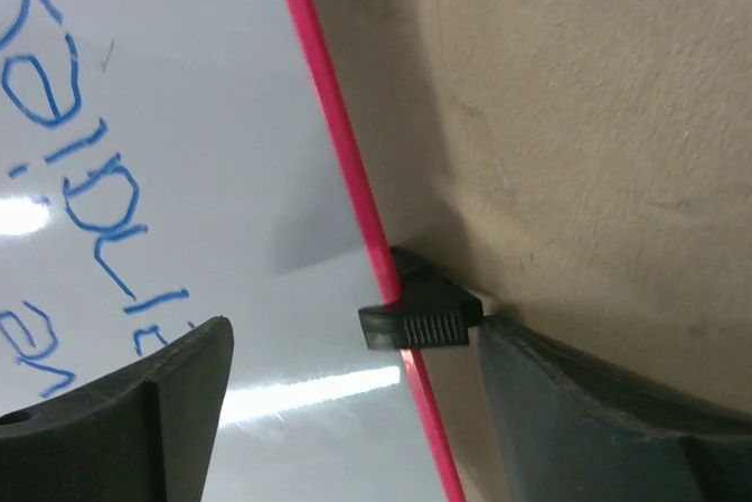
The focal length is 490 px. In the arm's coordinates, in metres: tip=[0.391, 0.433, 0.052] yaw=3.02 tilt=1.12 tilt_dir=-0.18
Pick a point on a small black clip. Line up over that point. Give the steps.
Small black clip: pixel (420, 317)
Spot straight below the gripper: (371, 318)
Gap right in the picture ≈ 0.015 m
Gap up in the picture ≈ 0.013 m
Picture right, in the arm's axes = (cos(yaw), sin(yaw)) = (cos(3.02), sin(3.02)) = (-0.993, 0.121)
Picture up, in the arm's axes = (-sin(yaw), cos(yaw)) = (-0.121, -0.993)
Move = gap right · picture right + gap up · picture up = 0.015 · (-0.993, 0.121) + 0.013 · (-0.121, -0.993) = (-0.016, -0.011) m
Goal = tip + move = (0.391, 0.433) + (-0.016, -0.011) = (0.375, 0.422) m
Distance to move = √((-0.016)² + (-0.011)²) = 0.019 m
Lined up already (within 0.02 m)? 0.019 < 0.02, so yes
